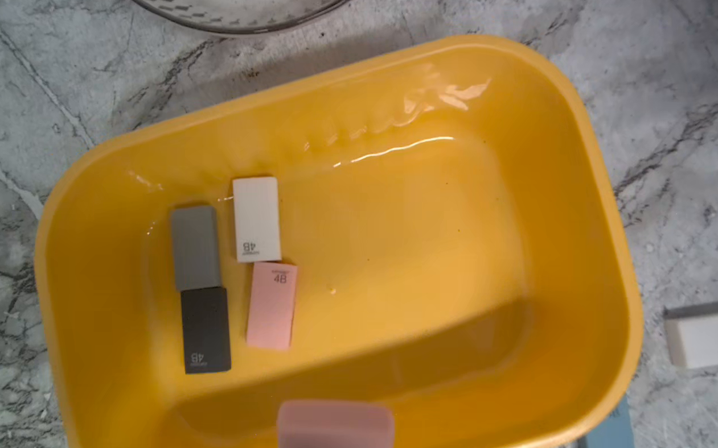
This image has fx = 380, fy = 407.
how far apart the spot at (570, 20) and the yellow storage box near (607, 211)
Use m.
~0.133 m
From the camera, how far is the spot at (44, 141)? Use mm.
Roughly 227 mm from the viewpoint.
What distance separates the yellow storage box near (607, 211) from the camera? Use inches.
It's 6.4 in away.
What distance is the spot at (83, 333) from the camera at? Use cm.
16.0 cm or so.
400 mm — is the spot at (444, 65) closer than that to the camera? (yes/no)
Yes
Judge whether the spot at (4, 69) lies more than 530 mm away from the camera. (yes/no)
No
